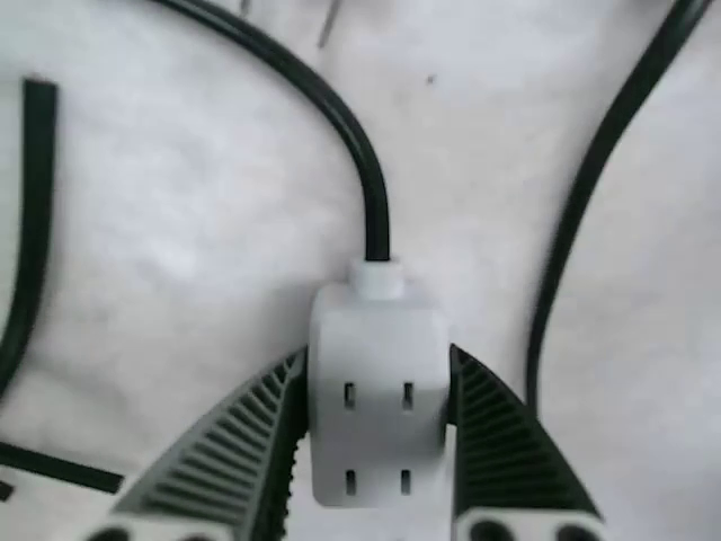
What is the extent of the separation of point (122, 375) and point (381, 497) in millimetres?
70

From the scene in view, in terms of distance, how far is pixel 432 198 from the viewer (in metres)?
0.106

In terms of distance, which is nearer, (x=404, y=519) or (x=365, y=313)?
(x=365, y=313)

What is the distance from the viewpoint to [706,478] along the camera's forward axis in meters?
0.158

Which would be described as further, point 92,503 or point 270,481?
point 92,503

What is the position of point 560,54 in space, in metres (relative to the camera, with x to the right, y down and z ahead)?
(0.036, -0.039, 0.092)

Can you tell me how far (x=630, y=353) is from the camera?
0.427ft

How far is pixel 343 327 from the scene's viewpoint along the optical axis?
100 millimetres

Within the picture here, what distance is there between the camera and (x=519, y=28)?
0.090 metres

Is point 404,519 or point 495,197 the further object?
point 404,519

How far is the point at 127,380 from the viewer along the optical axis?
128mm

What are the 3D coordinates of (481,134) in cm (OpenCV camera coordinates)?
(2.3, -2.6, 9.9)

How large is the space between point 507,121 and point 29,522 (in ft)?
0.581

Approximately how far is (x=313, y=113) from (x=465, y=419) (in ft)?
0.214

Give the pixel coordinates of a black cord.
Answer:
(339,113)

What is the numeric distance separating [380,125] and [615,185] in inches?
2.01

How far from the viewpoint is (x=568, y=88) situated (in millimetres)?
96

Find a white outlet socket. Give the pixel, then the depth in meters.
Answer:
(374, 395), 0.103 meters

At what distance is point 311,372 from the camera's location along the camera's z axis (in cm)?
10.5
